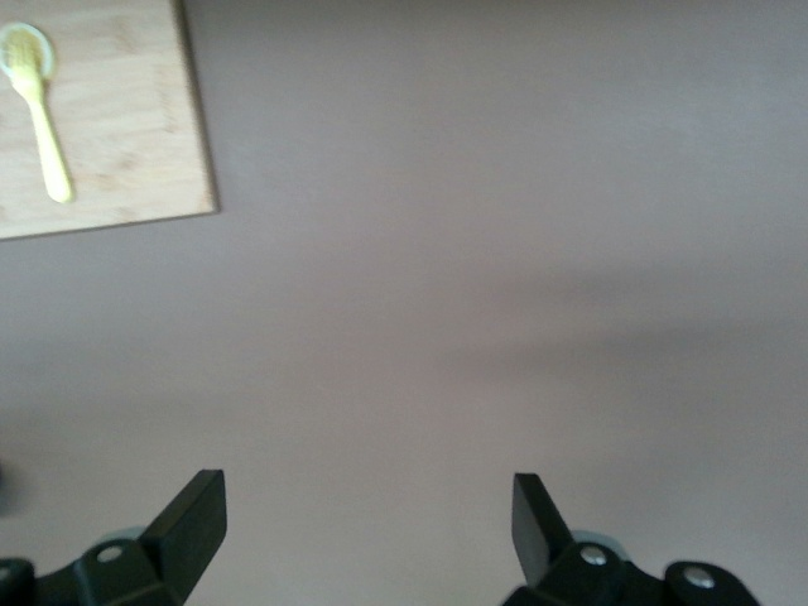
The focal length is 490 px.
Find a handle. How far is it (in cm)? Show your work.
Location: (54, 171)
Edge pixels: (33, 101), (63, 202)
Apparent span = √((63 - 33)² + (202 - 101)²) = 105 px
Actual span ≈ 10.8 cm
Depth = focal length × actual span / apparent span = 490 × 10.8 / 105 = 50.4 cm
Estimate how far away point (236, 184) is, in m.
0.55
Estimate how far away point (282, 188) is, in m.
0.55
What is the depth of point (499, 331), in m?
0.57
